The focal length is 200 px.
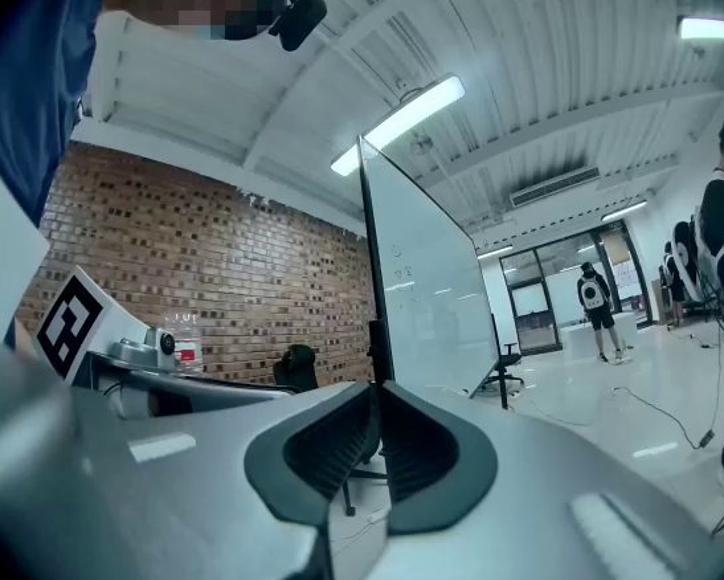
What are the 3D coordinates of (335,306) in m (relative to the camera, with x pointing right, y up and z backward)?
(-0.244, -0.152, -1.832)

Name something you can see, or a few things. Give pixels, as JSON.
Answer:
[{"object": "whiteboard", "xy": [422, 284]}]

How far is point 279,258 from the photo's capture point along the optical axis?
1.525 m

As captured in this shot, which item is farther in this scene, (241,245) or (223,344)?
(241,245)

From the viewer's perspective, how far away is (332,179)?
6.197 feet

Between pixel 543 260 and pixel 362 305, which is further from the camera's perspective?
pixel 543 260

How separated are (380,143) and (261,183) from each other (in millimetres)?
1051

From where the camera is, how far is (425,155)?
1.664 m

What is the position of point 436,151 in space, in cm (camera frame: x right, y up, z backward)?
(69.0, 134.0, -160.5)

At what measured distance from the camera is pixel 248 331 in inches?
48.63

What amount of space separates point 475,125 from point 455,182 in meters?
0.738

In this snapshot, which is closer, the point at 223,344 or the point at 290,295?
the point at 223,344

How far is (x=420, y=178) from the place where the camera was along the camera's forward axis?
195.8cm

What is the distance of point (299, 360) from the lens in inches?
47.69

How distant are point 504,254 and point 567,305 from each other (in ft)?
4.800

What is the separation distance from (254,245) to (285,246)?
10.02 inches

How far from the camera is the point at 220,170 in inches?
49.34

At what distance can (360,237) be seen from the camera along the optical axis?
2.339 metres
